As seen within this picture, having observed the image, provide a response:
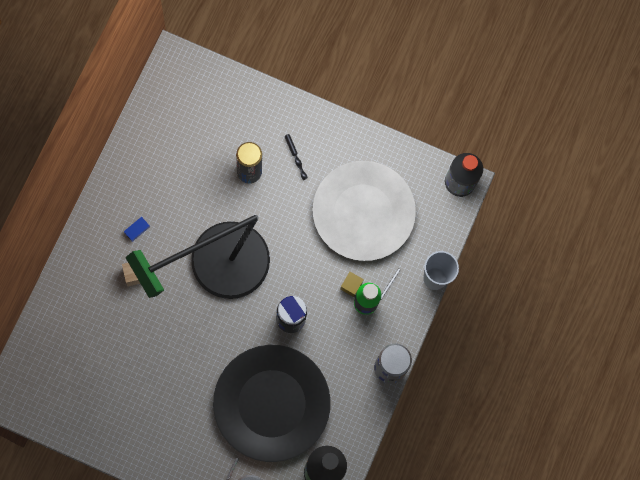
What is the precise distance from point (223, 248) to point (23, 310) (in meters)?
0.430

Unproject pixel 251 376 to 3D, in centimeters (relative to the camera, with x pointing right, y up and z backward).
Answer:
(-14.0, -27.9, -288.7)

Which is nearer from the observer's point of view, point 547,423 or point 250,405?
point 250,405

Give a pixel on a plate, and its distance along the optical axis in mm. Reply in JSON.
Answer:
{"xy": [364, 210], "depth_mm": 2979}

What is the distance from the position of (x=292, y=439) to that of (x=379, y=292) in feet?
1.136

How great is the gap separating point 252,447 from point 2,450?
94.8cm

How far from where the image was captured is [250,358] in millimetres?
2886

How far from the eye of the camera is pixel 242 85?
9.958ft

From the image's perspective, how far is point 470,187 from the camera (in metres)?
2.934

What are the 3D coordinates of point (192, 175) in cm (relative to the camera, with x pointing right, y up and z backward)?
(-27.0, 13.6, -298.4)

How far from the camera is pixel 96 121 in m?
2.830

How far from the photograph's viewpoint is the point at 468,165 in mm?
2864

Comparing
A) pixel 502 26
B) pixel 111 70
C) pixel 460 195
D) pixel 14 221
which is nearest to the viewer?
pixel 14 221

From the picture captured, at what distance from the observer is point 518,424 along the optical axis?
3.595 meters

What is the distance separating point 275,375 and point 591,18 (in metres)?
1.555

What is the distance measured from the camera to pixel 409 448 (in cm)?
356.8

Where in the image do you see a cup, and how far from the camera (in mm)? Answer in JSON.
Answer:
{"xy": [440, 270], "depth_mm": 2957}

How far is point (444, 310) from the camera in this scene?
3654 millimetres
